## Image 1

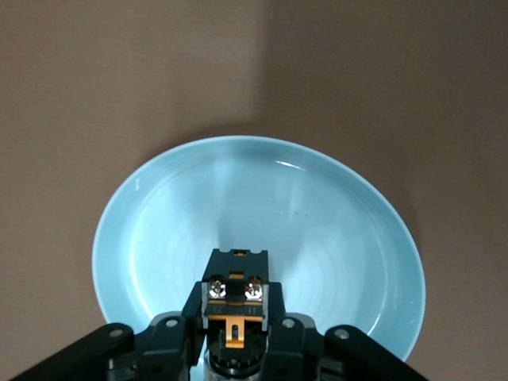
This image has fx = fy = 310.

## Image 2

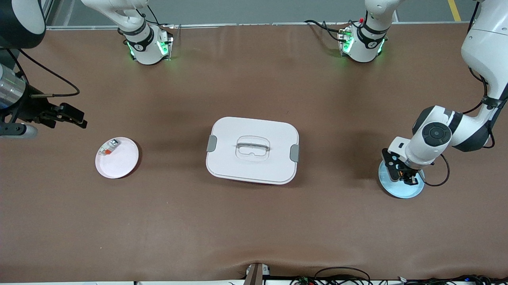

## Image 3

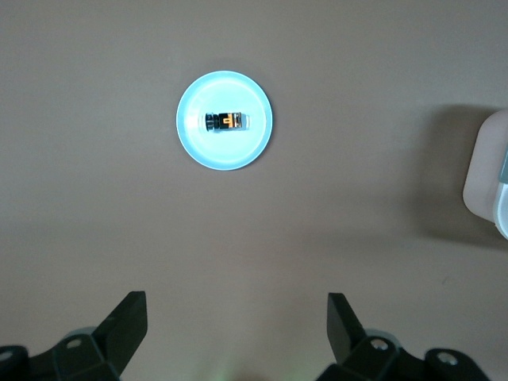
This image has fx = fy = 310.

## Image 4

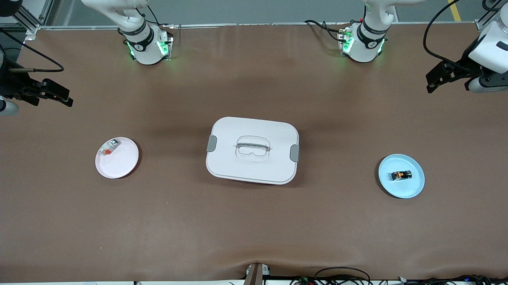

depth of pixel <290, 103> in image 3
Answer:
22.9 in.
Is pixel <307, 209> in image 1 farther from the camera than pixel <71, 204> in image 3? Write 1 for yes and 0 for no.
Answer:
0
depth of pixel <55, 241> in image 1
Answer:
7.9 in.
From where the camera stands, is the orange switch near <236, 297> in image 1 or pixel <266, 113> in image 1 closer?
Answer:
The orange switch near <236, 297> in image 1.
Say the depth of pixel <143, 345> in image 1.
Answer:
4.3 in.
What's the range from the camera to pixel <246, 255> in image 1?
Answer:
6.1 in.
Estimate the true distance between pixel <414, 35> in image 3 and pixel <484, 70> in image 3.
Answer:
5.4 in.
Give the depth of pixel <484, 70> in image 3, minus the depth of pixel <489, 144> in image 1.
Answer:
15.7 in.
